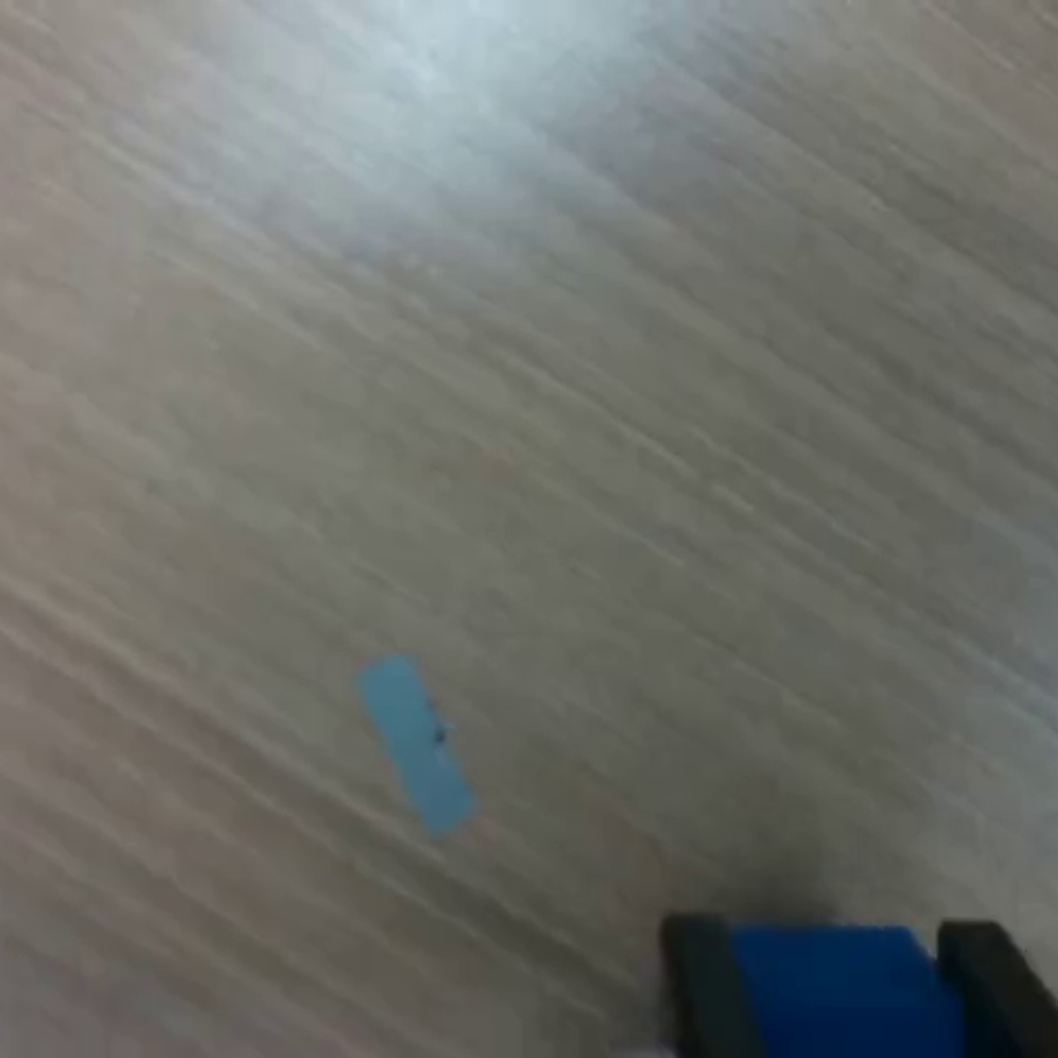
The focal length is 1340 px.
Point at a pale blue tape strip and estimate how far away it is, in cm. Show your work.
Pixel: (393, 688)
Edges: (379, 662), (457, 825)
Size in the image = √((457 - 379)² + (825 - 662)²) = 181 px
Actual size ≈ 2.4 cm
Distance from the camera = focal length · actual size / size in the image = 1340 · 2.4 / 181 = 17.8 cm
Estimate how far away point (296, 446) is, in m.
0.175
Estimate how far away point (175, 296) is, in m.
0.173
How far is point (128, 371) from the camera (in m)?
0.174
